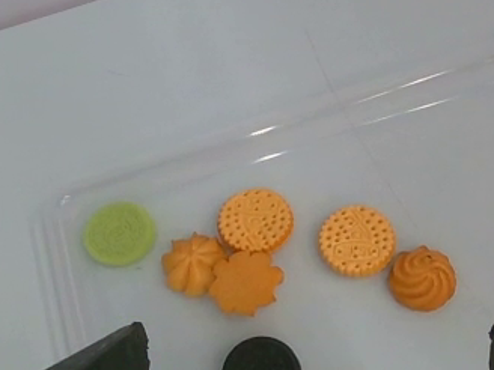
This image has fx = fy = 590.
Would moving the gripper left in the camera's view bring it closer to the ridged orange swirl?

no

With a dark bar growing down from the image's top, would the black cookie stay uncovered longer than the ridged orange swirl?

yes

Reading across the image the way English is read, which one comes earlier, the black cookie or the pale orange biscuit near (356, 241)?

the black cookie

If the camera image were flipped horizontally, on which side of the black cookie would the pale orange biscuit appear, right or left?

left

Which border of the frame, right or left, lies furthest from the ridged orange swirl?

left

